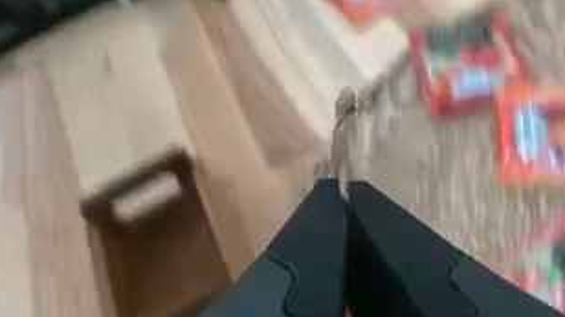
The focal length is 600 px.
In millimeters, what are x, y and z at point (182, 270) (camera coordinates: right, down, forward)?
(-59, 65, 363)

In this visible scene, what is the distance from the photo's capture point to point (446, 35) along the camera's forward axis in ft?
1.313

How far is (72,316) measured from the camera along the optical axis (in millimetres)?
380

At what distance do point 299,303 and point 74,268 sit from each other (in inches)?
14.48

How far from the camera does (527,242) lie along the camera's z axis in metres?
0.304

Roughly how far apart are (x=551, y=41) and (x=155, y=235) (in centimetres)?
27.6

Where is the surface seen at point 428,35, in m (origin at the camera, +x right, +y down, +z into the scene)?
(0.101, -0.085, 0.404)

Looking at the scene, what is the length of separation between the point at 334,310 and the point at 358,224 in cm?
2.6

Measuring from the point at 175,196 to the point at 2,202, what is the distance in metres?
0.177

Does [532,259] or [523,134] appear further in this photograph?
[523,134]

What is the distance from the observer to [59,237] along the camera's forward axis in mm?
420

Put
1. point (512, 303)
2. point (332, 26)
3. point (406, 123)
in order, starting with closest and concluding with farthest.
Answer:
point (512, 303) → point (406, 123) → point (332, 26)

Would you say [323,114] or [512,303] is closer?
[512,303]

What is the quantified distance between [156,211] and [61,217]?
0.106m

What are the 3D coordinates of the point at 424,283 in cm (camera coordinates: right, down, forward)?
(1.6, 1.4, 7.0)

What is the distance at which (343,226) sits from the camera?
87 millimetres

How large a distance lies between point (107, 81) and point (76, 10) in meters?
0.114

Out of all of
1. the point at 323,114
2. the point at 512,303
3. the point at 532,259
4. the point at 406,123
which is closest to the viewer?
the point at 512,303

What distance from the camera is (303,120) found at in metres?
0.410

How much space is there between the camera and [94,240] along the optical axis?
0.344m

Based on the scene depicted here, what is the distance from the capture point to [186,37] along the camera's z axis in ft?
1.652

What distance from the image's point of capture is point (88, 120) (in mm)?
482

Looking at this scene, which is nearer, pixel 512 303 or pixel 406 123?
pixel 512 303
